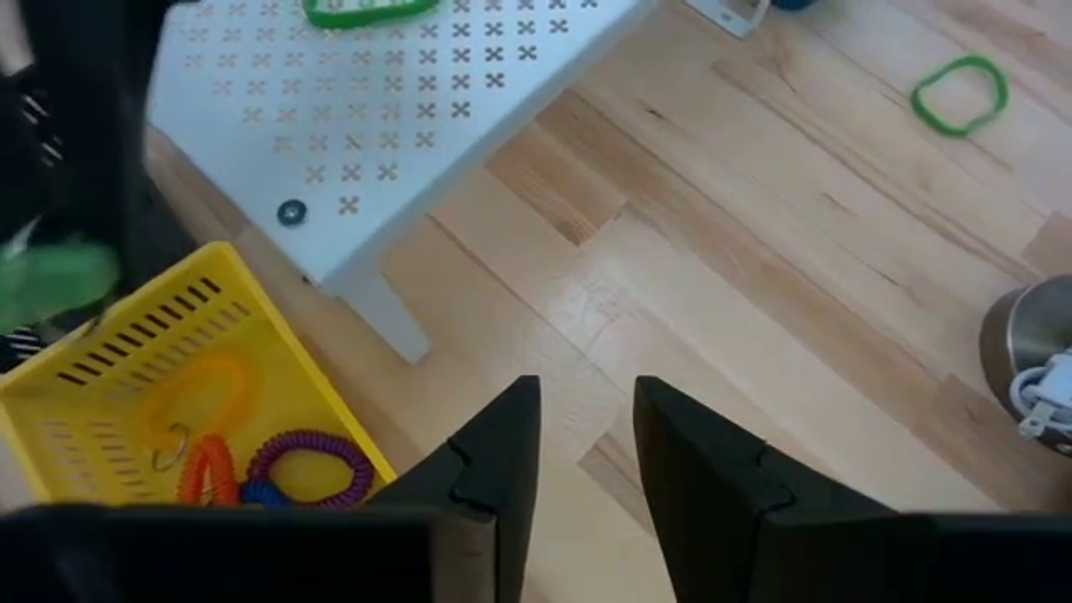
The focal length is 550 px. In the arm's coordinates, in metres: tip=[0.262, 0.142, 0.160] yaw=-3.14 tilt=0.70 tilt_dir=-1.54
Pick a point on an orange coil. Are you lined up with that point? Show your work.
Orange coil: pixel (210, 459)
Going straight down, the gripper lands at: (563, 457)
Gap right in the picture ≈ -0.164 m
Gap up in the picture ≈ -0.005 m
Picture right, in the arm's axes = (cos(yaw), sin(yaw)) = (cos(-3.14), sin(-3.14)) = (-1.000, -0.002)
Picture up, in the arm's axes = (-sin(yaw), cos(yaw)) = (0.002, -1.000)
Move = gap right × picture right + gap up × picture up = -0.164 × (-1.000, -0.002) + (-0.005) × (0.002, -1.000) = (0.164, 0.005) m
Goal = tip + move = (0.262, 0.142) + (0.164, 0.005) = (0.426, 0.147) m
Length of the move = √(0.164² + 0.005²) = 0.164 m
Lined up (within 0.02 m)? 0.164 ≥ 0.02, so no
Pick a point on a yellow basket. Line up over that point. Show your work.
Yellow basket: pixel (76, 392)
Going straight down, the gripper lands at: (563, 457)
Gap right in the picture ≈ -0.228 m
Gap up in the picture ≈ 0.024 m
Picture right, in the arm's axes = (cos(yaw), sin(yaw)) = (cos(-3.14), sin(-3.14)) = (-1.000, -0.002)
Picture up, in the arm's axes = (-sin(yaw), cos(yaw)) = (0.002, -1.000)
Move = gap right × picture right + gap up × picture up = -0.228 × (-1.000, -0.002) + 0.024 × (0.002, -1.000) = (0.228, -0.024) m
Goal = tip + move = (0.262, 0.142) + (0.228, -0.024) = (0.490, 0.118) m
Length of the move = √(0.228² + (-0.024)²) = 0.229 m
Already lined up (within 0.02 m)? 0.229 ≥ 0.02, so no
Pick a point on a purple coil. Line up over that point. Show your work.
Purple coil: pixel (314, 441)
Going straight down, the gripper lands at: (563, 457)
Gap right in the picture ≈ -0.123 m
Gap up in the picture ≈ 0.006 m
Picture right, in the arm's axes = (cos(yaw), sin(yaw)) = (cos(-3.14), sin(-3.14)) = (-1.000, -0.002)
Picture up, in the arm's axes = (-sin(yaw), cos(yaw)) = (0.002, -1.000)
Move = gap right × picture right + gap up × picture up = -0.123 × (-1.000, -0.002) + 0.006 × (0.002, -1.000) = (0.123, -0.006) m
Goal = tip + move = (0.262, 0.142) + (0.123, -0.006) = (0.385, 0.136) m
Length of the move = √(0.123² + (-0.006)²) = 0.123 m
Already lined up (within 0.02 m)? 0.123 ≥ 0.02, so no
